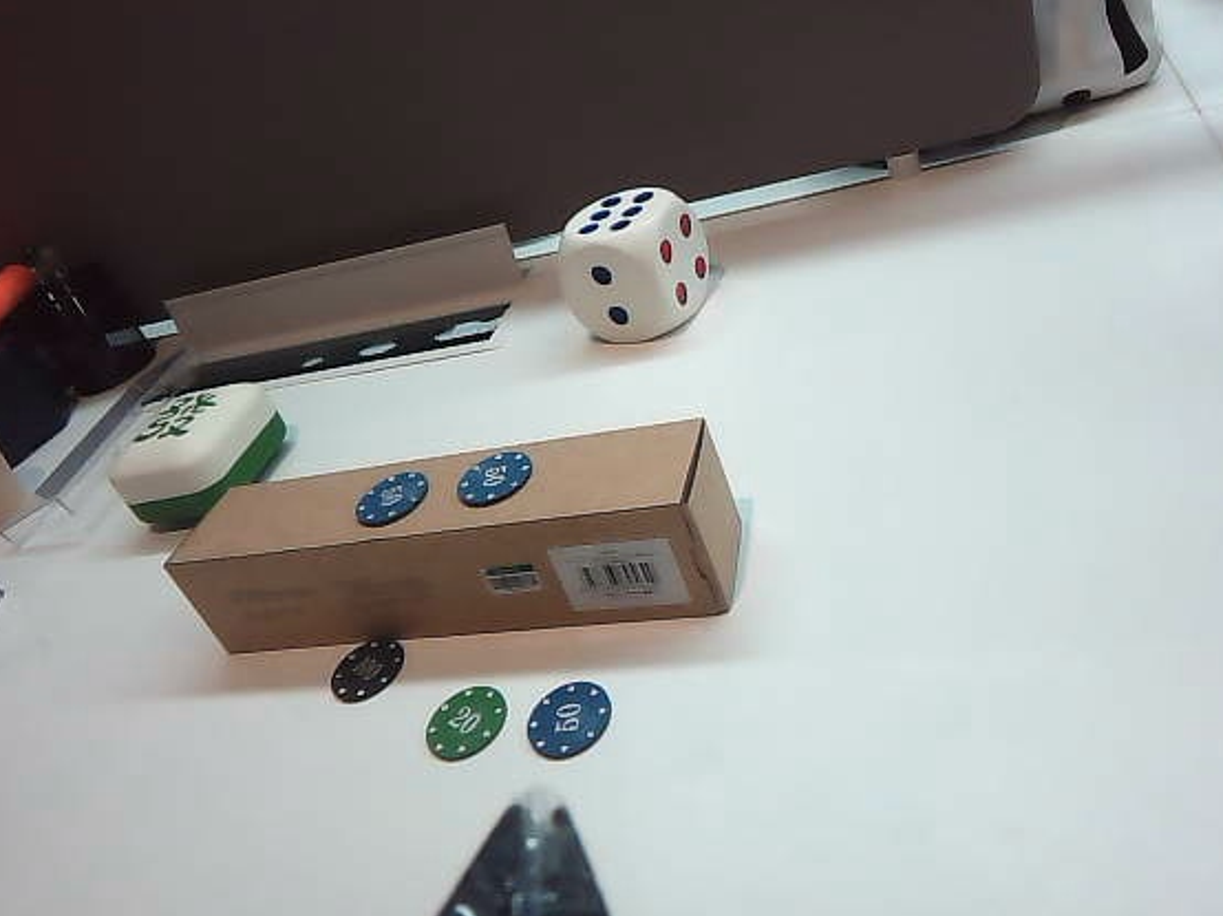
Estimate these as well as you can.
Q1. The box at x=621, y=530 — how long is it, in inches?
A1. 11.7 in end to end.

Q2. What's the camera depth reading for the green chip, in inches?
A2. Estimated at 18.2 in.

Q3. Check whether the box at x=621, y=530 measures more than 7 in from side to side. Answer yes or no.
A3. No

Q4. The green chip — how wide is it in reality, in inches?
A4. Roughly 1.5 in.

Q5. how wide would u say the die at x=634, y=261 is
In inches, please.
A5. I'd estimate 4.2 in.

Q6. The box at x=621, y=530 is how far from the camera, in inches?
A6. Approximately 17.6 in.

